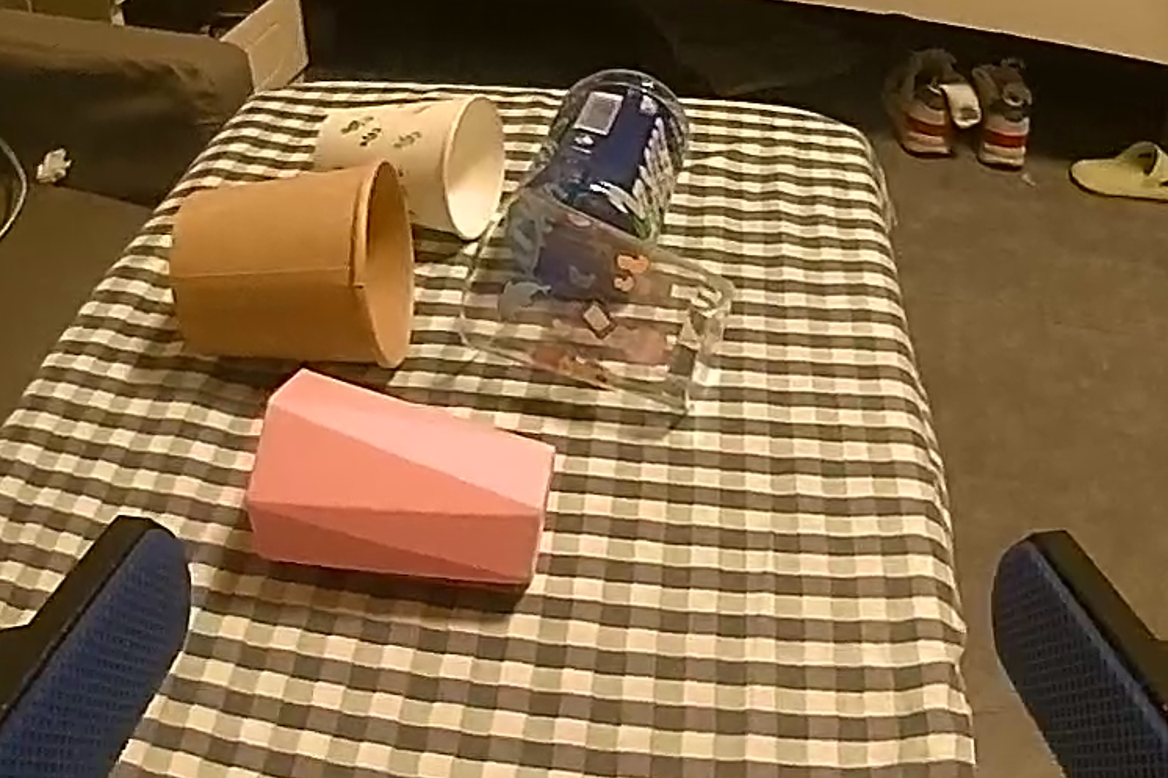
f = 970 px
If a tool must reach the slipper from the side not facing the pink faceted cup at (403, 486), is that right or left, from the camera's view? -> Right
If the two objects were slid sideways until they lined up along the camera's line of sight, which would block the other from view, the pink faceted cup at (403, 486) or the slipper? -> The pink faceted cup
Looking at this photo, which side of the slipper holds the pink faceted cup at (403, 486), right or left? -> Left
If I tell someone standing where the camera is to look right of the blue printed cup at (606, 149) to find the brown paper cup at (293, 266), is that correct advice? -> No
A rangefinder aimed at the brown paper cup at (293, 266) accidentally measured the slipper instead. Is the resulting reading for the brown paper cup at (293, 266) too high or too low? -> Too high
